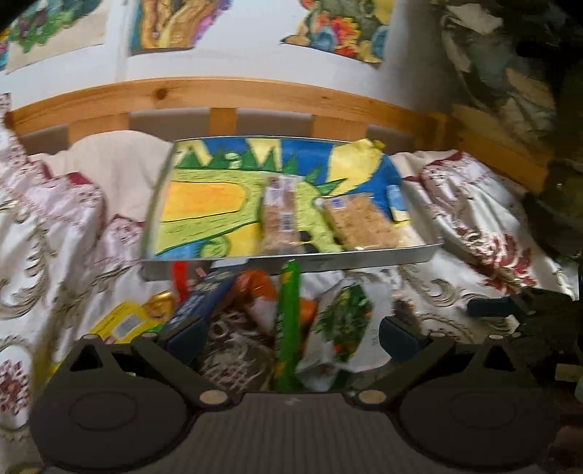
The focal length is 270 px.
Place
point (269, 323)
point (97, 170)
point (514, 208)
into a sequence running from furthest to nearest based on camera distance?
point (514, 208)
point (97, 170)
point (269, 323)

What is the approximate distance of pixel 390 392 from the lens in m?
0.060

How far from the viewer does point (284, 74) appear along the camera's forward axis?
44.3cm

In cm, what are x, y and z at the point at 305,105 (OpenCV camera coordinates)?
(2.0, -26.1, 42.8)

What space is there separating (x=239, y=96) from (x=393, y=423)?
1.517 ft

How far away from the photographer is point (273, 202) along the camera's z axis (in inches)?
12.36

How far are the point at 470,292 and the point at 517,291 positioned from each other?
82 mm

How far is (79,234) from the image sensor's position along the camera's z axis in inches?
8.96

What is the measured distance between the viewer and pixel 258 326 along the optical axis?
0.226m

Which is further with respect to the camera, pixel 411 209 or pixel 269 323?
pixel 411 209

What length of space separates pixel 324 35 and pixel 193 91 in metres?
0.291

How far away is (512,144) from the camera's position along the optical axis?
0.399 meters

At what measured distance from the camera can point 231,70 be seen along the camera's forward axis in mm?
407

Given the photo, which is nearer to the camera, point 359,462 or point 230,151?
point 359,462

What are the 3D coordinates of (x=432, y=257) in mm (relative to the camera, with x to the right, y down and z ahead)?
(180, 5, 318)

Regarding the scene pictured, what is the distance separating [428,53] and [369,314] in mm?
674

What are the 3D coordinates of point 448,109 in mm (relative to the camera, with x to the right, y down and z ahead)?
(429, -399, 582)

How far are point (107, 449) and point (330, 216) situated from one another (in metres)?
0.326

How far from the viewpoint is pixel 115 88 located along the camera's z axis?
0.302 metres

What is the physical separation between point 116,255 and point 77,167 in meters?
0.159

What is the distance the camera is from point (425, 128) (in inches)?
20.93

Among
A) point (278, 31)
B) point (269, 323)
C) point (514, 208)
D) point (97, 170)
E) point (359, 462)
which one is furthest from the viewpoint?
point (278, 31)

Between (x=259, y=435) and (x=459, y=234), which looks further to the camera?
(x=459, y=234)
